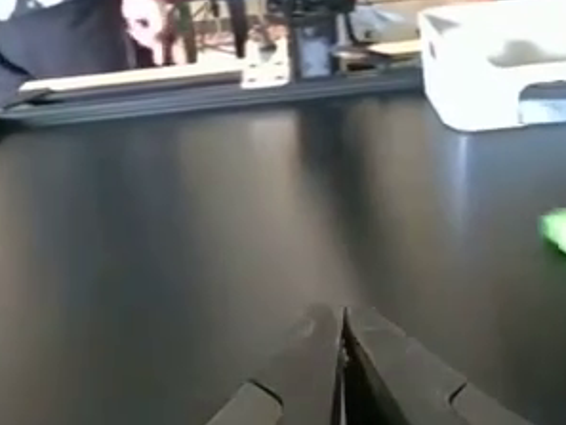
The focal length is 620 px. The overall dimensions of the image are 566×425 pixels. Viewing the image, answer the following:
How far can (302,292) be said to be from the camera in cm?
37.9

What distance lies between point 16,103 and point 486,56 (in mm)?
528

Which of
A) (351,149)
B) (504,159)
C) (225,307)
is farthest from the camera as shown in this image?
(351,149)

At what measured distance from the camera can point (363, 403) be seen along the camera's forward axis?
0.273 ft

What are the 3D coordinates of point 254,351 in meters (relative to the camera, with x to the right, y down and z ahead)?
(-0.016, 0.076, 0.337)

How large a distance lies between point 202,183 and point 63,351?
20.7 cm

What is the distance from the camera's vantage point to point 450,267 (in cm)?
38.3

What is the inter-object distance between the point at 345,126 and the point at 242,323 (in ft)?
0.935

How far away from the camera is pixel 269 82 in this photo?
677 millimetres

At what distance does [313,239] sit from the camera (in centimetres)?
43.0

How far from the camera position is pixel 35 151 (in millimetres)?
627

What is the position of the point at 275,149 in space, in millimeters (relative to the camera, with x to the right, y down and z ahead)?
(-7, -57, 564)

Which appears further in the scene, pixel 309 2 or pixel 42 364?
pixel 309 2

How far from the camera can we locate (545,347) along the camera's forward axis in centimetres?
31.5

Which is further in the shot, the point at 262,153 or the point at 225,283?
the point at 262,153

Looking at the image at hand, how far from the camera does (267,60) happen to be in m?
0.733

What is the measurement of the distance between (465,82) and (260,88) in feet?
0.760

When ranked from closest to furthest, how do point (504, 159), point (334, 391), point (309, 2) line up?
point (334, 391) → point (504, 159) → point (309, 2)

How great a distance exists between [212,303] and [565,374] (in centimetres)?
20.0

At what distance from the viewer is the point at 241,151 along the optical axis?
0.569 meters

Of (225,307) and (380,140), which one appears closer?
(225,307)

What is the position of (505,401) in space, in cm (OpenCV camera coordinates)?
(10.5, 8.9, 28.7)

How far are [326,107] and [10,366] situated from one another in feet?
1.321
